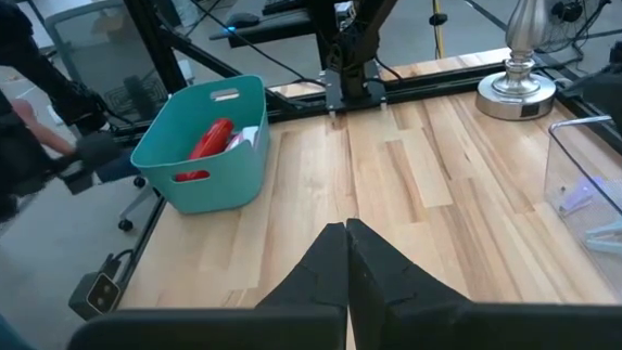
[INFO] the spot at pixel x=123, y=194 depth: 2.21 meters.
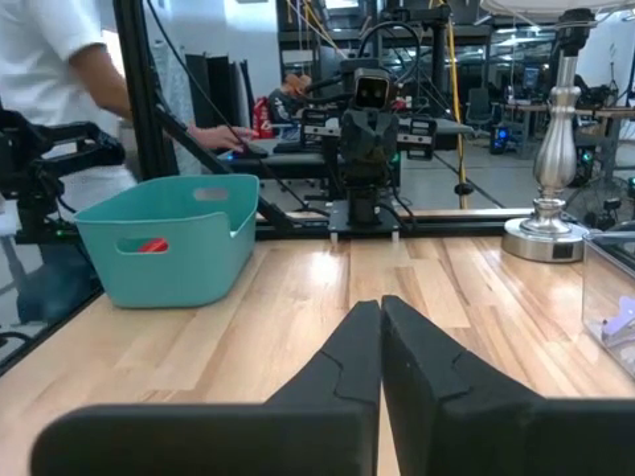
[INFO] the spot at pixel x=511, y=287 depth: 0.55 meters.
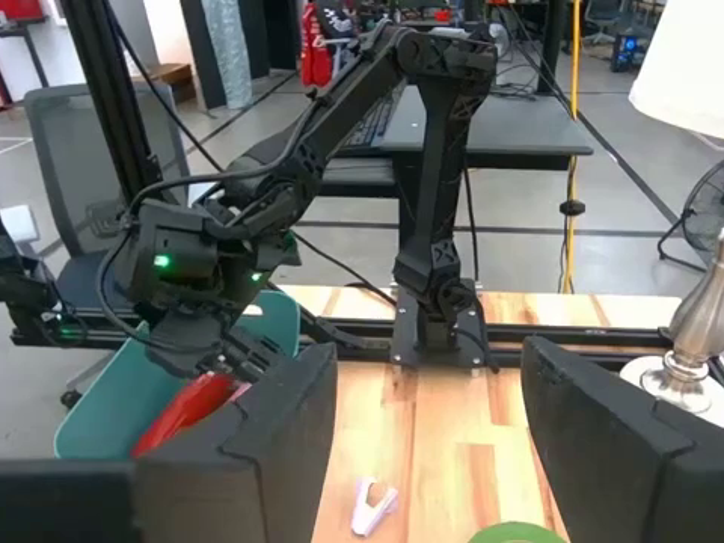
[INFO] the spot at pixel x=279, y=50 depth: 5.85 meters.
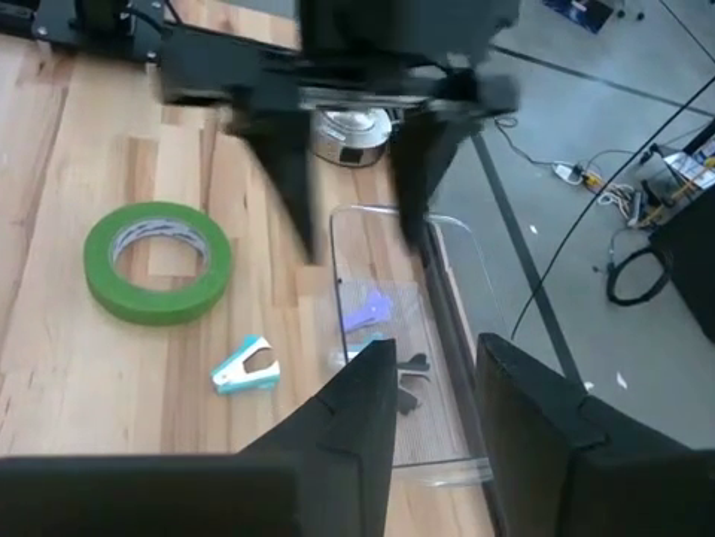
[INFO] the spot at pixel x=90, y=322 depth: 0.42 meters.
